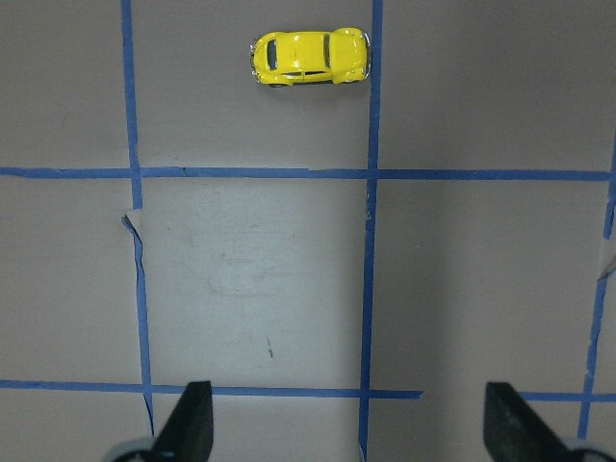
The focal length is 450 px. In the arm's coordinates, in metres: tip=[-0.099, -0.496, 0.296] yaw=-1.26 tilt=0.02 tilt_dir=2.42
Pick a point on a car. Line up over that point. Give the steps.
Car: pixel (311, 57)
Where the gripper would land: (330, 250)
Offset right in the picture ≈ -0.016 m
Offset up in the picture ≈ 0.184 m
Picture right, in the arm's axes = (cos(yaw), sin(yaw)) = (cos(-1.26), sin(-1.26)) = (0.306, -0.952)
Picture up, in the arm's axes = (-sin(yaw), cos(yaw)) = (0.952, 0.306)
Move = offset right × picture right + offset up × picture up = -0.016 × (0.306, -0.952) + 0.184 × (0.952, 0.306) = (0.170, 0.072) m
Target = tip + move = (-0.099, -0.496) + (0.170, 0.072) = (0.071, -0.424) m
Distance to move = √(0.170² + 0.072²) = 0.185 m
Lined up to begin with (within 0.02 m)? 0.185 ≥ 0.02, so no
